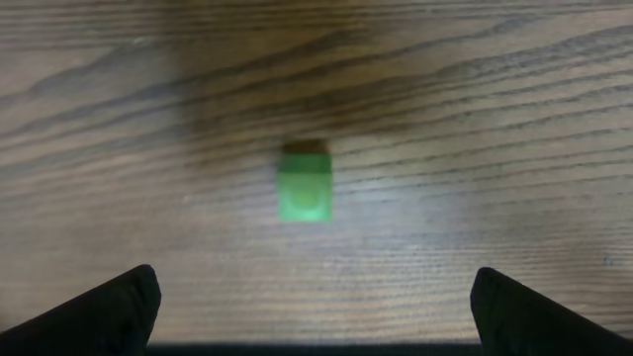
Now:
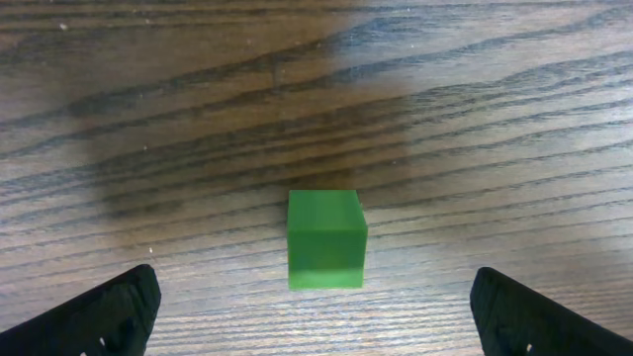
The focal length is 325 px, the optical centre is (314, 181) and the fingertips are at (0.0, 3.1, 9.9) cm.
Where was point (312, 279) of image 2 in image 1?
[294, 213]
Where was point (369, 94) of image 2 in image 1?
[337, 84]
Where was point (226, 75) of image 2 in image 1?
[240, 71]
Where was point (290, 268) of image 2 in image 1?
[279, 205]
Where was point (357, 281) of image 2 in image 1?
[329, 217]
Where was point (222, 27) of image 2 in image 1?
[235, 39]
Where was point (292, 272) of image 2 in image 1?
[280, 207]
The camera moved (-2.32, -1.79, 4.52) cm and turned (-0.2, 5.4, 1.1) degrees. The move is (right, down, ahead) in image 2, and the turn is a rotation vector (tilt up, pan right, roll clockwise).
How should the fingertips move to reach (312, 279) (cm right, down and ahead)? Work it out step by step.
Same point in image 1: (294, 213)
Lens distortion: small
Without the rotation = (294, 213) rotated by (0.2, -5.4, -1.1) degrees = (264, 213)
Parallax in y = 213 - 279 = -66 px
Pixels from centre = 213 - 181 = 32 px
Depth = (focal length * move down - pixels from centre * move ahead) / parallax = (325 * (-1.79) - 32 * 4.52) / (-66) = (-581.75 - 144.64) / (-66) = -726.39 / (-66) = 11.0 cm
Right of the camera = (x - centre x) * depth / focal length = (312 - 314) * 11.0 / 325 = -0.1 cm
Down from the camera = (y - centre y) * depth / focal length = (279 - 181) * 11.0 / 325 = 3.3 cm
Offset = (right, down, depth) - fingertips = (-0.1, 3.3, 11.0) - (0.0, 3.1, 9.9) = (-0.1, 0.2, 1.1) cm
Between the fingers? maybe
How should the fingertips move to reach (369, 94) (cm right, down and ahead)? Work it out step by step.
Same point in image 1: (337, 84)
Lens distortion: small
Without the rotation = (337, 84) rotated by (0.2, -5.4, -1.1) degrees = (304, 83)
Parallax in x = 304 - 369 = -65 px
Pixels from centre = 304 - 314 = -10 px
Depth = (focal length * move right - pixels from centre * move ahead) / parallax = (325 * (-2.32) - (-10) * 4.52) / (-65) = (-754 - (-45.2)) / (-65) = -708.8 / (-65) = 10.9 cm
Right of the camera = (x - centre x) * depth / focal length = (369 - 314) * 10.9 / 325 = 1.8 cm
Down from the camera = (y - centre y) * depth / focal length = (94 - 181) * 10.9 / 325 = -2.9 cm
Offset = (right, down, depth) - fingertips = (1.8, -2.9, 10.9) - (0.0, 3.1, 9.9) = (1.8, -6.0, 1.0) cm
Between the fingers? no
